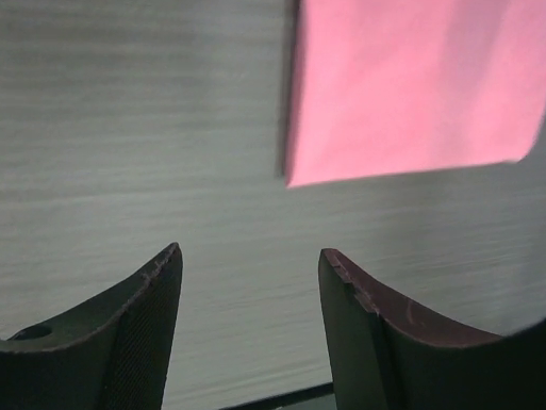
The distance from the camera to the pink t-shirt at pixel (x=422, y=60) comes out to 11.1 inches.
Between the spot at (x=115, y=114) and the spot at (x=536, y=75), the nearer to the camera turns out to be the spot at (x=115, y=114).
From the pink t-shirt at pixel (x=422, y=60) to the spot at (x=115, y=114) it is 7.9 inches.
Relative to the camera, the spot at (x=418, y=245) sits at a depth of 14.7 inches.
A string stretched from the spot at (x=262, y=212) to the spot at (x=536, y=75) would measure 9.5 inches.
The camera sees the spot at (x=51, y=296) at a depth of 10.5 inches.
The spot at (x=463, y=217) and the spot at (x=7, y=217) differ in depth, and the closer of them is the spot at (x=7, y=217).
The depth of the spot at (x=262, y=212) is 11.6 inches.
